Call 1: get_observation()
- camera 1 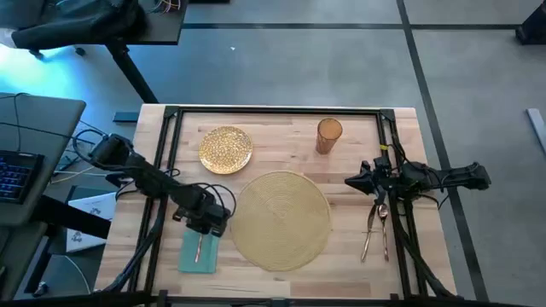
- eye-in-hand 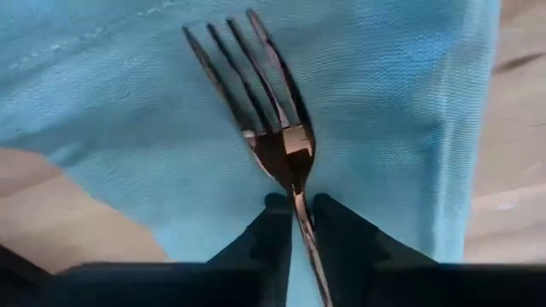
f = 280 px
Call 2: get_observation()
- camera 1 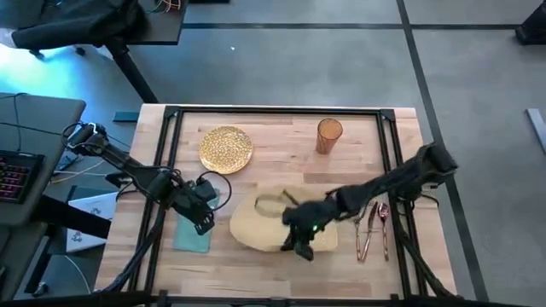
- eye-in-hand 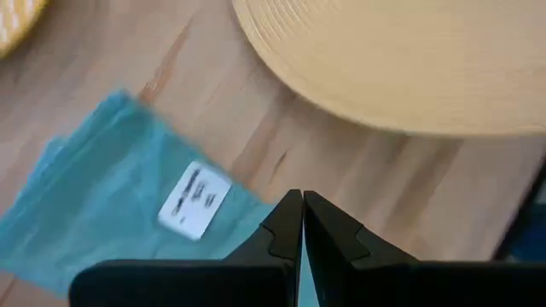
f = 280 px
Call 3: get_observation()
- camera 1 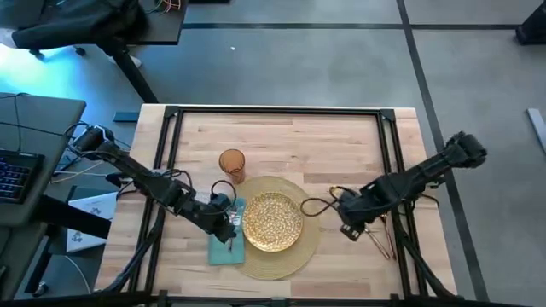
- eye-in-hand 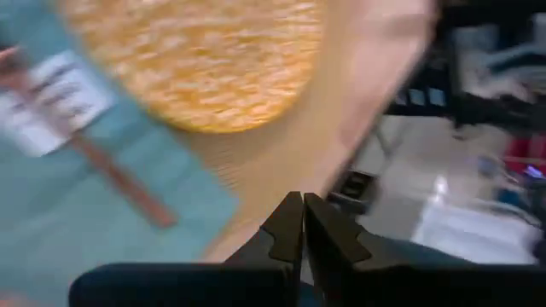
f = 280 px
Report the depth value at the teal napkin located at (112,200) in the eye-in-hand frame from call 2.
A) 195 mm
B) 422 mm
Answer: A) 195 mm
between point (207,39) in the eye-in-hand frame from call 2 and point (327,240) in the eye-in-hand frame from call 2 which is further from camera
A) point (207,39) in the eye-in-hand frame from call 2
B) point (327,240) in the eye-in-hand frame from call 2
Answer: A) point (207,39) in the eye-in-hand frame from call 2
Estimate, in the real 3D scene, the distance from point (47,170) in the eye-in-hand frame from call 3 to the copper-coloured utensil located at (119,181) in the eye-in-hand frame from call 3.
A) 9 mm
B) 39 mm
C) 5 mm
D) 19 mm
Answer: B) 39 mm
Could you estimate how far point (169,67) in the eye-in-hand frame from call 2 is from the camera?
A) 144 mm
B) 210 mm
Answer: B) 210 mm
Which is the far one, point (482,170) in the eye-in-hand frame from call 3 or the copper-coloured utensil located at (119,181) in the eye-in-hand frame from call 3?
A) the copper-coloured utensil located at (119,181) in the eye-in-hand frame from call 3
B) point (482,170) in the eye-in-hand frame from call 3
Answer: B) point (482,170) in the eye-in-hand frame from call 3
